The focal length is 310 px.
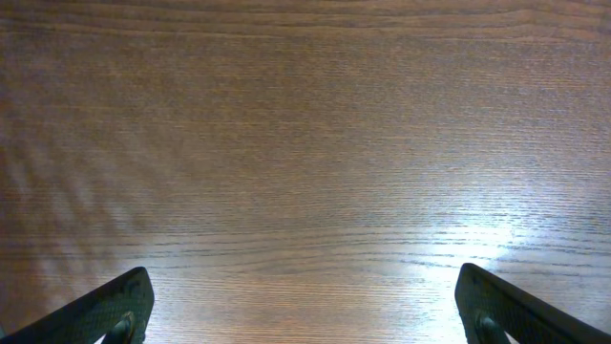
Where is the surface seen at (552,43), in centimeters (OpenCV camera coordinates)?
(15.0, -7.9, 18.7)

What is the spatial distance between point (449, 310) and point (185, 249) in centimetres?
21.4

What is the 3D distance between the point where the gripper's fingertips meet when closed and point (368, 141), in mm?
132

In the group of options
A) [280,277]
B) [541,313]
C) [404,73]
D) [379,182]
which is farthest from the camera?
[280,277]

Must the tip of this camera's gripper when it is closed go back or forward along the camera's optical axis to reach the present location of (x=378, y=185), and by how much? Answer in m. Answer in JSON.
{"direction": "forward", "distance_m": 0.122}

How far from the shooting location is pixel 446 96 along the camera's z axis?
19.8 cm

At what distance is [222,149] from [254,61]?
61 millimetres

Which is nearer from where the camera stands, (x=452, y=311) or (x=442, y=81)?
(x=442, y=81)

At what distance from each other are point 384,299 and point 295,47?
0.653 ft

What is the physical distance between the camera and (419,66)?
0.632 feet

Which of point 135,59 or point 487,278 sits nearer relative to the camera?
point 487,278

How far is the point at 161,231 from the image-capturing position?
0.758ft

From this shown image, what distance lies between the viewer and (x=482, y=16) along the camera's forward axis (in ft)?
0.601

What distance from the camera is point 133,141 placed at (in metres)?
0.211

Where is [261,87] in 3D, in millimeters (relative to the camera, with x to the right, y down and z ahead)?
(-29, -54, 198)

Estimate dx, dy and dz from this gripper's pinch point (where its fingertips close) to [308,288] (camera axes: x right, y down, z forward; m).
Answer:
(0.003, 0.057, 0.149)

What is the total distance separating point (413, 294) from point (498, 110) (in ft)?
0.490

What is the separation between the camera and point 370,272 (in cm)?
23.9

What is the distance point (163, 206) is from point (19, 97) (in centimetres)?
11.5

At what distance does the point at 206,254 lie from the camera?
23.6 cm

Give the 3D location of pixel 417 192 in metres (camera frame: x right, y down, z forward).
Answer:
(0.078, 0.014, 0.218)

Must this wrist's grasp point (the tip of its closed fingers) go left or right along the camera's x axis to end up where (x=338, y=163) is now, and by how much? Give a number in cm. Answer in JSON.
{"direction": "right", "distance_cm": 2.3}

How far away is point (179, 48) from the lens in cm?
19.2

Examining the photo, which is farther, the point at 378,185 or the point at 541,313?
the point at 378,185

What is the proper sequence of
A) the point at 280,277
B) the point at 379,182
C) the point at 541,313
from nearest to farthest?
the point at 541,313 < the point at 379,182 < the point at 280,277

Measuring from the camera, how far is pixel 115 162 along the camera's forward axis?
215 millimetres

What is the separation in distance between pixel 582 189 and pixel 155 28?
30.5 centimetres
